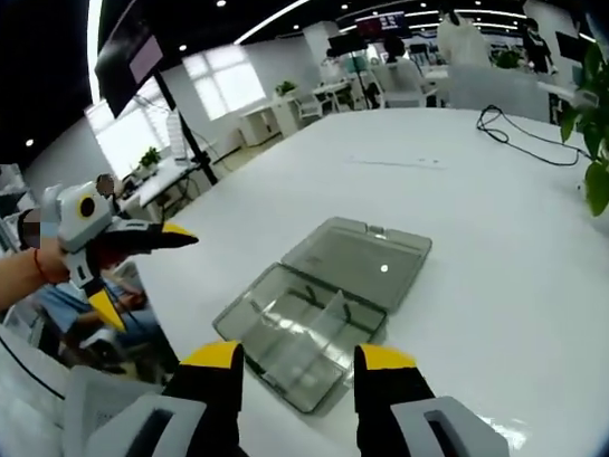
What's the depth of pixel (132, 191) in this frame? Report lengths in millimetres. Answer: ~2102 millimetres
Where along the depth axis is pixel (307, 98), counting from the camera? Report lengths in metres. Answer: ~3.302 metres
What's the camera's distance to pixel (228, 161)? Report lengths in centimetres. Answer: ~452.9 centimetres
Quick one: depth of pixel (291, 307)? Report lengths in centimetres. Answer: ~28.6 centimetres
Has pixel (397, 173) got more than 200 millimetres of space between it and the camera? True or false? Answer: true
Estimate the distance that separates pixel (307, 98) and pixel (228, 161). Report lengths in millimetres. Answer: ~2116 millimetres
